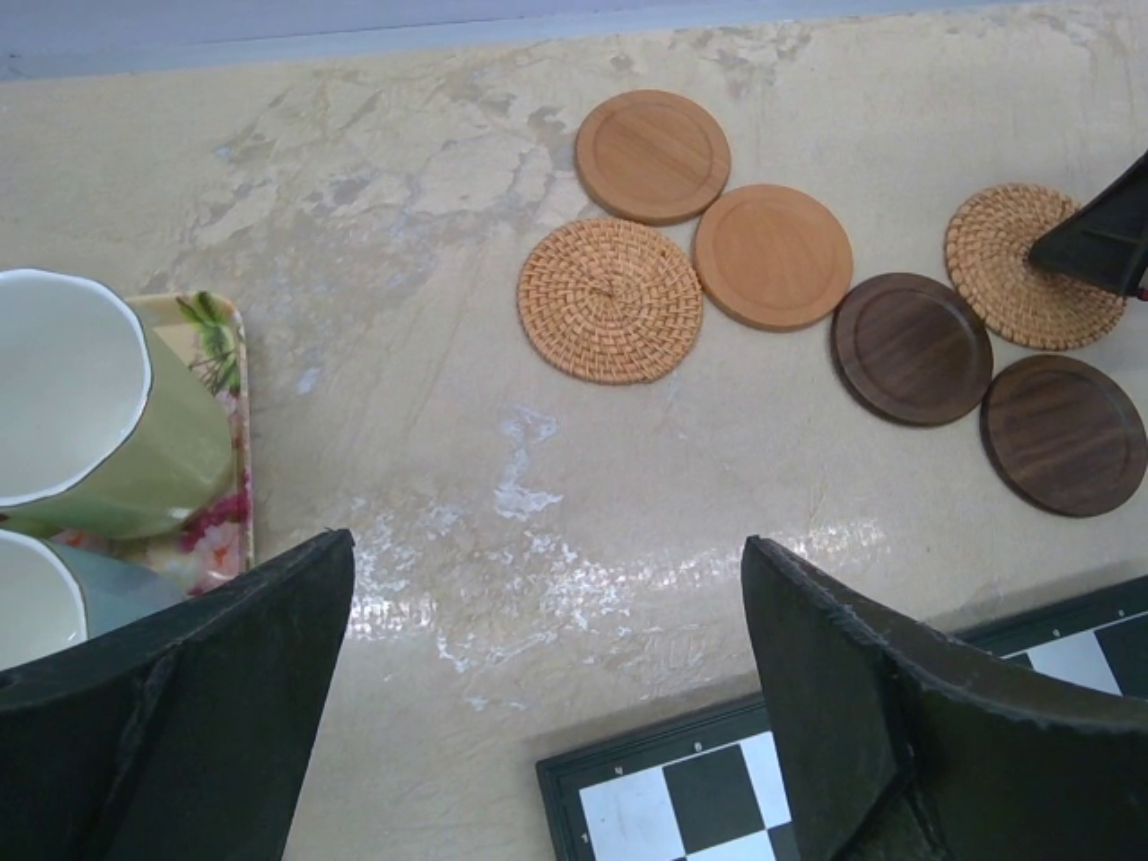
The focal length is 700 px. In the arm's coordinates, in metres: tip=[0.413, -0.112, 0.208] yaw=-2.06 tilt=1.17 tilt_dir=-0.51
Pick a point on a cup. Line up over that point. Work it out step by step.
Cup: pixel (113, 434)
Where the gripper would land: (545, 620)
Offset right in the picture ≈ -0.150 m
Offset up in the picture ≈ 0.054 m
Picture right, in the arm's axes = (cos(yaw), sin(yaw)) = (cos(-2.06), sin(-2.06)) = (-0.470, -0.883)
Picture up, in the arm's axes = (-sin(yaw), cos(yaw)) = (0.883, -0.470)
Move = offset right × picture right + offset up × picture up = -0.150 × (-0.470, -0.883) + 0.054 × (0.883, -0.470) = (0.118, 0.107) m
New position = tip + move = (0.413, -0.112) + (0.118, 0.107) = (0.531, -0.005) m
Distance to move = √(0.118² + 0.107²) = 0.159 m
Lined up already (within 0.02 m)? 0.159 ≥ 0.02, so no
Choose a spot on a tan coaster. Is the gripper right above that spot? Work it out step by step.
Tan coaster: pixel (652, 156)
Where the gripper would land: (545, 620)
Offset right in the picture ≈ 0.056 m
Offset up in the picture ≈ 0.258 m
Picture right, in the arm's axes = (cos(yaw), sin(yaw)) = (cos(-2.06), sin(-2.06)) = (-0.470, -0.883)
Picture up, in the arm's axes = (-sin(yaw), cos(yaw)) = (0.883, -0.470)
Move = offset right × picture right + offset up × picture up = 0.056 × (-0.470, -0.883) + 0.258 × (0.883, -0.470) = (0.201, -0.171) m
New position = tip + move = (0.413, -0.112) + (0.201, -0.171) = (0.614, -0.283) m
Distance to move = √(0.201² + (-0.171)²) = 0.264 m
Lined up (within 0.02 m)? 0.264 ≥ 0.02, so no
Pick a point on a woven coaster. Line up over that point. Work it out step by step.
Woven coaster: pixel (607, 291)
Where the gripper would land: (545, 620)
Offset right in the picture ≈ 0.030 m
Offset up in the picture ≈ 0.170 m
Picture right, in the arm's axes = (cos(yaw), sin(yaw)) = (cos(-2.06), sin(-2.06)) = (-0.470, -0.883)
Picture up, in the arm's axes = (-sin(yaw), cos(yaw)) = (0.883, -0.470)
Move = offset right × picture right + offset up × picture up = 0.030 × (-0.470, -0.883) + 0.170 × (0.883, -0.470) = (0.136, -0.106) m
New position = tip + move = (0.413, -0.112) + (0.136, -0.106) = (0.549, -0.218) m
Distance to move = √(0.136² + (-0.106)²) = 0.172 m
Lined up already (within 0.02 m)? 0.172 ≥ 0.02, so no
